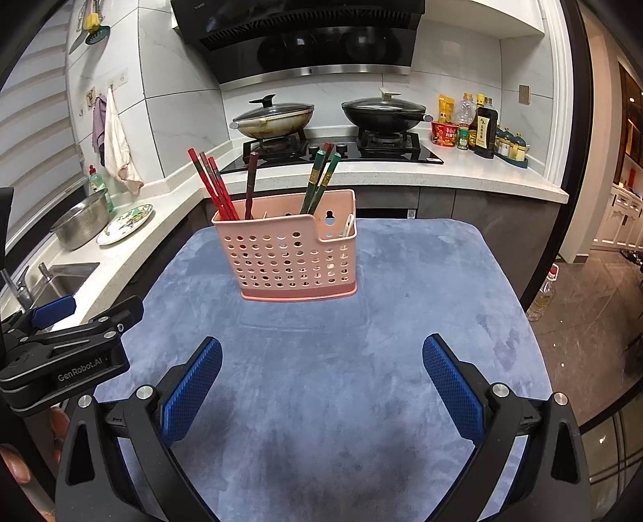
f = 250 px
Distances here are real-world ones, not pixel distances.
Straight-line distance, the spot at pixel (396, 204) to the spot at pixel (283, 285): 495 mm.
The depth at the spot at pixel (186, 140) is 772 mm.
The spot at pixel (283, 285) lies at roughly 362 mm from the camera.
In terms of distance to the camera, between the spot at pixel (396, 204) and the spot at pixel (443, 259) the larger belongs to the spot at pixel (396, 204).
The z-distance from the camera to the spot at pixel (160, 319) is 365 mm.
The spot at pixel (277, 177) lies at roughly 671 mm from the camera.
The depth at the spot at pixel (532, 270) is 809 mm.
